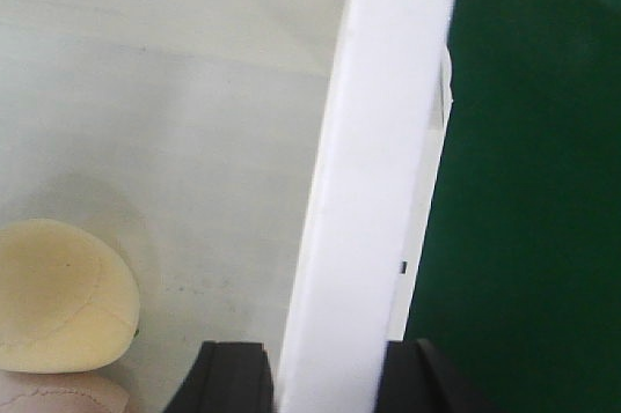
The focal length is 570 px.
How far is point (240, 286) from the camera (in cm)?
32.8
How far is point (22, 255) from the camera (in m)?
0.270
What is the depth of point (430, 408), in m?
0.091
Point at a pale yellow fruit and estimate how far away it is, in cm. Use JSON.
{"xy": [43, 299], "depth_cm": 26.3}
